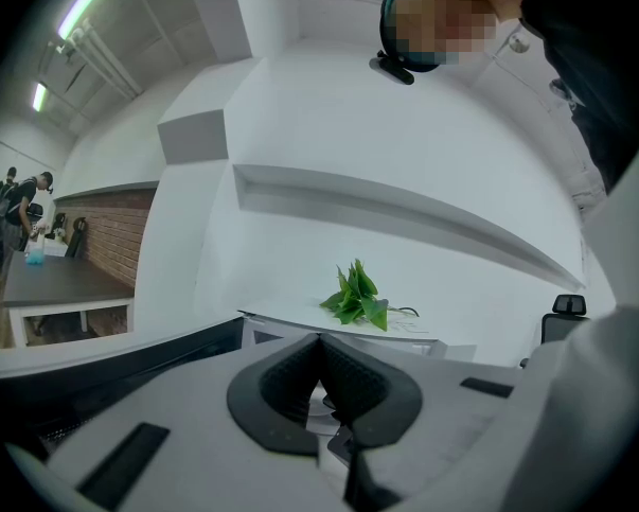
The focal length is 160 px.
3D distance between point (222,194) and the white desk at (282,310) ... 54 cm
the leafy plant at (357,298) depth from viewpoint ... 31 cm
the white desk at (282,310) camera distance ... 29 cm
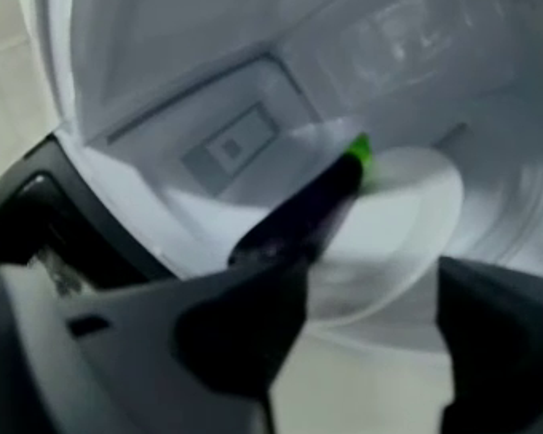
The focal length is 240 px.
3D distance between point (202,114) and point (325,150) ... 15 cm
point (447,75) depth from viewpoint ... 17 cm
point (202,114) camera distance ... 24 cm
